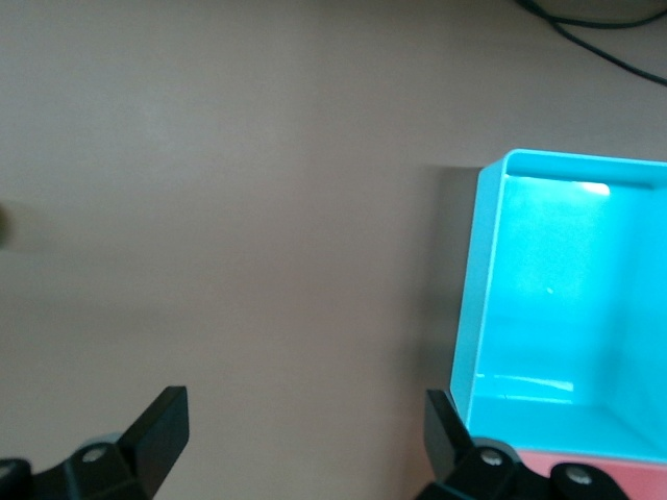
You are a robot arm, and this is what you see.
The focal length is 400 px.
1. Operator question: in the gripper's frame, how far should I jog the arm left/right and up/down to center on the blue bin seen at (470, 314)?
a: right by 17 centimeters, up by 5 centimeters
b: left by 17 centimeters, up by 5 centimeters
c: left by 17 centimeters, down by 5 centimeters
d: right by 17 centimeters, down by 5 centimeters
d
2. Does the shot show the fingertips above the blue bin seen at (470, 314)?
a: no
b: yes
a
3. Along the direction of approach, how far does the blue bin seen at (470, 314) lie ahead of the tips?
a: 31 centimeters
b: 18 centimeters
a
